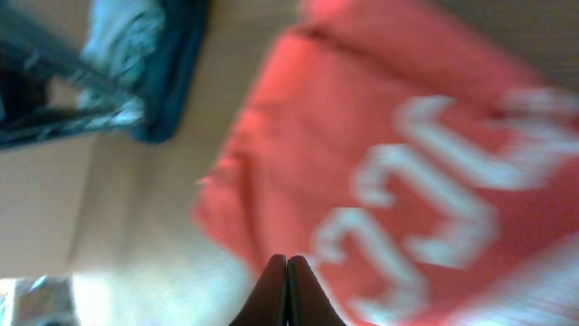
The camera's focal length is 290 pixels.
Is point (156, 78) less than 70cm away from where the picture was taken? Yep
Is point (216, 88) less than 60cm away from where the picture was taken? Yep
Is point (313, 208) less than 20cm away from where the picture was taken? Yep
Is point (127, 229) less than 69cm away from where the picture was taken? Yep
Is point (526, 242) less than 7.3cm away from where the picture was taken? Nope
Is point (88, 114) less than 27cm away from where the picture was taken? Yep
